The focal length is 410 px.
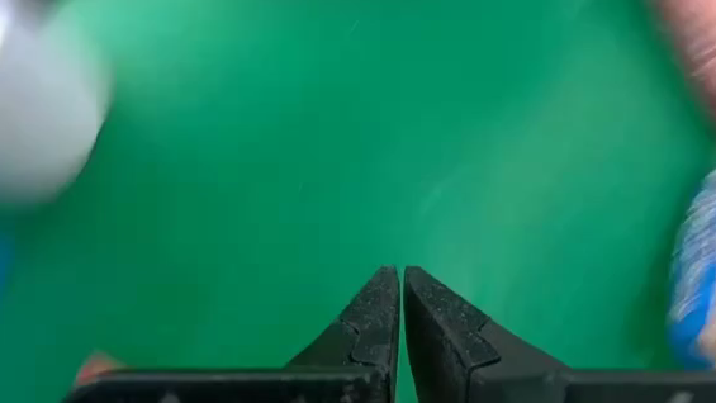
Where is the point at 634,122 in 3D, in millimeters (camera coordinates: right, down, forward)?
(165, -47, 242)

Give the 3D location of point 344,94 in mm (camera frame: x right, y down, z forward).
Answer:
(-8, -62, 240)

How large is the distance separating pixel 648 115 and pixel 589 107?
0.04 m

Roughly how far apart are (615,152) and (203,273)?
241 mm

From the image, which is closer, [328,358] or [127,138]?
[328,358]

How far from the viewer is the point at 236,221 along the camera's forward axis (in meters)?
0.22

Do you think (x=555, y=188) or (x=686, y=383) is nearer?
(x=686, y=383)

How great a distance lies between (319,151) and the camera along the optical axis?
0.23m

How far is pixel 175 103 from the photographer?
234 mm

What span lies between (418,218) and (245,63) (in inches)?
5.31

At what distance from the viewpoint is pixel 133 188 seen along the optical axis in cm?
22.2

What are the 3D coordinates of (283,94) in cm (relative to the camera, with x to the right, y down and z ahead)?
(-4.3, -6.2, 23.8)

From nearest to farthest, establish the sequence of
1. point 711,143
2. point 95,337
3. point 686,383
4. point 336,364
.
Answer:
point 686,383 → point 336,364 → point 95,337 → point 711,143

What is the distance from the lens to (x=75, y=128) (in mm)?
213

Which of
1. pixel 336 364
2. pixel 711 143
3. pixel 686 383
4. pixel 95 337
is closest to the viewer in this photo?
pixel 686 383

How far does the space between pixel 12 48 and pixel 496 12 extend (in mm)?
250

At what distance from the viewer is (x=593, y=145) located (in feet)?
0.78

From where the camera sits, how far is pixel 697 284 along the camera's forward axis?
202mm

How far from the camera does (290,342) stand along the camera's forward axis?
0.671ft

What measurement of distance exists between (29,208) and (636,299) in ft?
1.07

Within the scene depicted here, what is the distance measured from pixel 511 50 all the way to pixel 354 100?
10.3 cm

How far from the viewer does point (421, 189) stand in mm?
227

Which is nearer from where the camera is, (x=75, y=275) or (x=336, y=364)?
(x=336, y=364)
